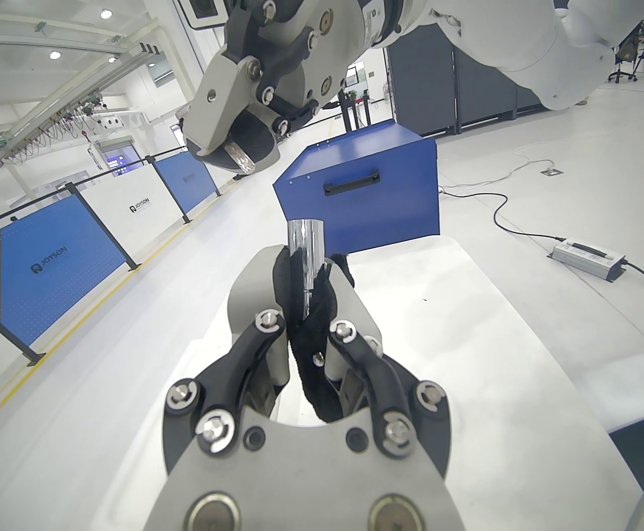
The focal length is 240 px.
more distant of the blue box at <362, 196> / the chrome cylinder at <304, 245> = the blue box
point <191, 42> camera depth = 4.24 metres
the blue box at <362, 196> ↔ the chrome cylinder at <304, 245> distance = 0.54 metres
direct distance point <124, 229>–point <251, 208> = 1.73 metres
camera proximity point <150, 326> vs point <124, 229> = point <150, 326>
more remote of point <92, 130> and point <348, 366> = point <92, 130>
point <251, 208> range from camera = 3.72 metres
